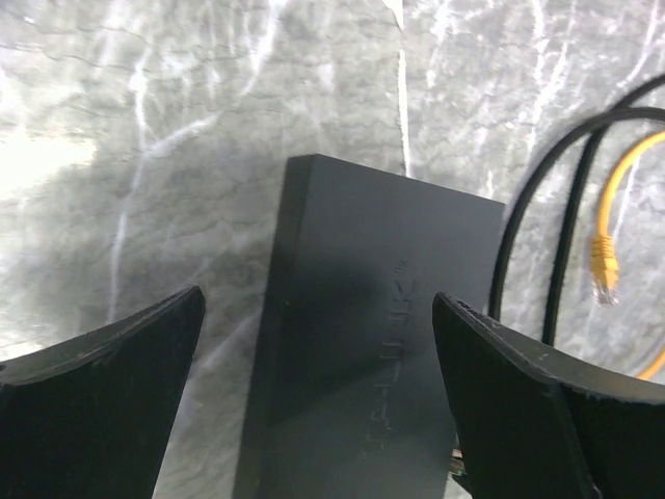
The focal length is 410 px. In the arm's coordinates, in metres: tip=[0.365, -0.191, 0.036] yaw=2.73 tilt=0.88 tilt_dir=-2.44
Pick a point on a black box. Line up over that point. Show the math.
Black box: pixel (349, 420)
Spot straight below the gripper: (314, 300)
Offset right in the picture ≈ 0.014 m
Offset up in the picture ≈ -0.049 m
Picture right, in the arm's axes = (cos(yaw), sin(yaw)) = (cos(2.73), sin(2.73)) = (-0.916, 0.400)
Picture up, in the arm's axes = (-sin(yaw), cos(yaw)) = (-0.400, -0.916)
Move = offset right × picture right + offset up × picture up = 0.014 × (-0.916, 0.400) + (-0.049) × (-0.400, -0.916) = (0.007, 0.050) m
Goal = tip + move = (0.365, -0.191) + (0.007, 0.050) = (0.372, -0.141) m
Length of the move = √(0.007² + 0.050²) = 0.050 m
Lined up to begin with (within 0.02 m)? 0.050 ≥ 0.02, so no
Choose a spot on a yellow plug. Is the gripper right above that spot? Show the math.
Yellow plug: pixel (604, 259)
Spot straight below the gripper: (314, 300)
Offset right in the picture ≈ 0.209 m
Offset up in the picture ≈ 0.003 m
Picture right, in the arm's axes = (cos(yaw), sin(yaw)) = (cos(2.73), sin(2.73)) = (-0.916, 0.400)
Picture up, in the arm's axes = (-sin(yaw), cos(yaw)) = (-0.400, -0.916)
Move = offset right × picture right + offset up × picture up = 0.209 × (-0.916, 0.400) + 0.003 × (-0.400, -0.916) = (-0.193, 0.081) m
Goal = tip + move = (0.365, -0.191) + (-0.193, 0.081) = (0.172, -0.110) m
Length of the move = √((-0.193)² + 0.081²) = 0.209 m
Lined up (within 0.02 m)? 0.209 ≥ 0.02, so no
